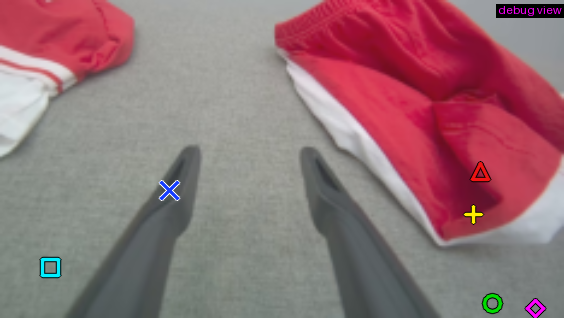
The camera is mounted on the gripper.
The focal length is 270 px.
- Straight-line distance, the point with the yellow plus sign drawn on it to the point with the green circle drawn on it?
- 4.5 cm
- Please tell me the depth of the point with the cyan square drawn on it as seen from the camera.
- 10.7 cm
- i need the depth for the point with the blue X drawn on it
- 8.2 cm
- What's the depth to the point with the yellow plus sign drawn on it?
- 15.0 cm
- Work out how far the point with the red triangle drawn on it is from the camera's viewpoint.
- 14.4 cm
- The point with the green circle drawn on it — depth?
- 14.6 cm
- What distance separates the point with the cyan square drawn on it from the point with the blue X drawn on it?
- 7.9 cm
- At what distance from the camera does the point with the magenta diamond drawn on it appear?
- 15.0 cm
